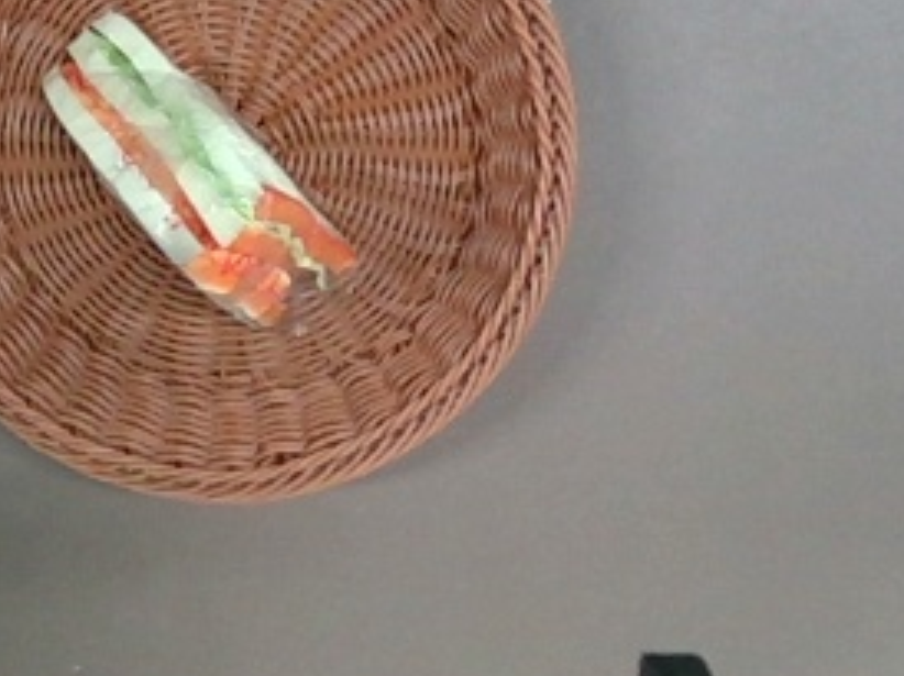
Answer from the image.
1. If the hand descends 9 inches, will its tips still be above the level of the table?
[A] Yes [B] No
A
